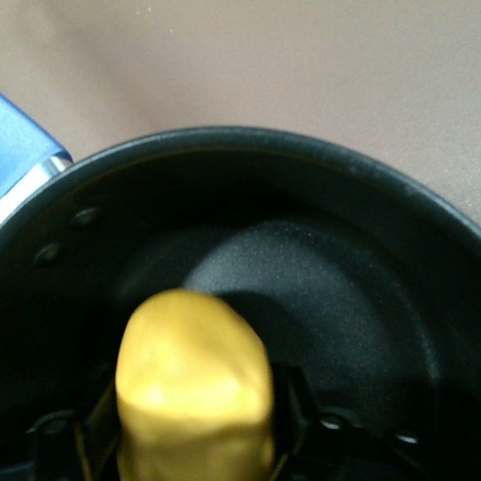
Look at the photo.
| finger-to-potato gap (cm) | 4.7 |
